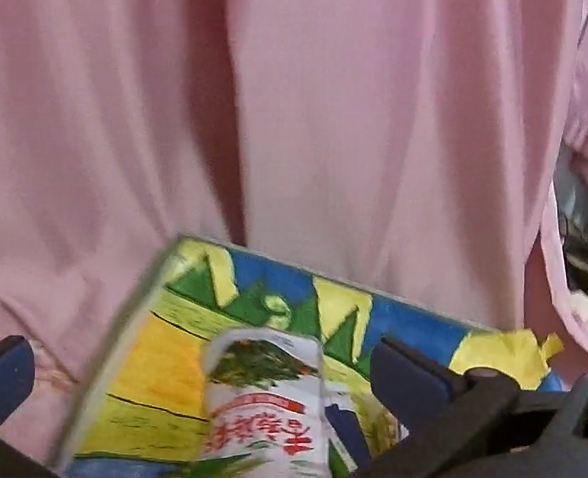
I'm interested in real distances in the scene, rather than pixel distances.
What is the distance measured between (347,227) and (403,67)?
0.457 feet

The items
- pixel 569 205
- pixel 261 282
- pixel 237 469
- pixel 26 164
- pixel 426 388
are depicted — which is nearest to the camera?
pixel 426 388

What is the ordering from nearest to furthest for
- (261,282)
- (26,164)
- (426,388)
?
(426,388)
(26,164)
(261,282)

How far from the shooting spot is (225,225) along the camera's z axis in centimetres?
45.3

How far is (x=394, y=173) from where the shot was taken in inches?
16.66

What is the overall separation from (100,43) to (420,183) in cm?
27.4

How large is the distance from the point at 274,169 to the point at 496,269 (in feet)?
0.713

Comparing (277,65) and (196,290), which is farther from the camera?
(196,290)

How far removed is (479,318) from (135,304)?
306 millimetres

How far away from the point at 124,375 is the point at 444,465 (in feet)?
1.011

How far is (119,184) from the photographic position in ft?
1.284

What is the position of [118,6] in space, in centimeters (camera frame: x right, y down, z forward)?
(-11.7, -16.2, 32.5)

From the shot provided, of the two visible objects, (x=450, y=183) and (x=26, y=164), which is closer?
(x=26, y=164)

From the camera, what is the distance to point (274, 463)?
273 mm

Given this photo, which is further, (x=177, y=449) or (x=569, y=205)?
(x=569, y=205)

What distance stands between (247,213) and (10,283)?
0.198 m

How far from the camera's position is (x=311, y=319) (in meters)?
0.442

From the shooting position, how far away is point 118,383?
33.2 cm

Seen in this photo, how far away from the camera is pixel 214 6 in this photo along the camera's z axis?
13.83 inches

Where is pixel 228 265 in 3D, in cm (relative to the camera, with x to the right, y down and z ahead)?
(-5.5, 2.3, 44.6)

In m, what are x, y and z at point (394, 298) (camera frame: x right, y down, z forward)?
(0.090, 0.052, 0.457)

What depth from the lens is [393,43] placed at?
0.370 metres

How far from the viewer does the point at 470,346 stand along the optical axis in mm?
457
